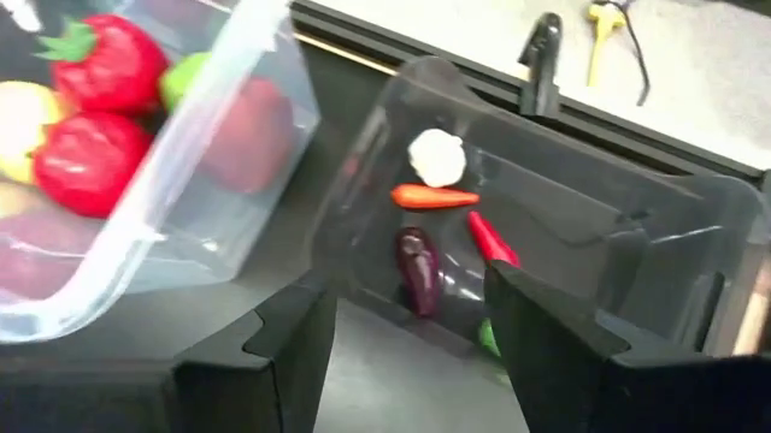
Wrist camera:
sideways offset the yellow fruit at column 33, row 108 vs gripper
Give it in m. My estimate is 0.242 m left.
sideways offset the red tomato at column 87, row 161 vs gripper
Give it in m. My estimate is 0.190 m left.
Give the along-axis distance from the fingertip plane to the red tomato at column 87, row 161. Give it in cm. 13.5 cm forward.
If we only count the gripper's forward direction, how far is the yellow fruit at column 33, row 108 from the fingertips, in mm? Looks like 168 mm.
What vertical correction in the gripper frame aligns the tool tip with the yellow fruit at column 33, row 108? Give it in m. Move the gripper 0.030 m up.
